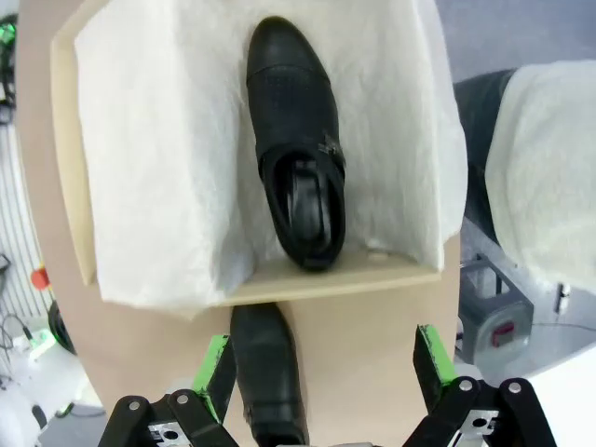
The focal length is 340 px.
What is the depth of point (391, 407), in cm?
44.3
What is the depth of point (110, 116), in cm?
31.3
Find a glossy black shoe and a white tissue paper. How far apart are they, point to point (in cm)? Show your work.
Glossy black shoe: pixel (291, 95), depth ≈ 29.8 cm
White tissue paper: pixel (184, 230), depth ≈ 28.4 cm
Offset across the image ≈ 15.5 cm
Depth offset = 29.8 - 28.4 = 1.4 cm
Straight-line distance = √(offset across the image² + depth offset²) = √(15.5² + 1.4²) = 15.6 cm
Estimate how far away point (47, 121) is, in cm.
38.1
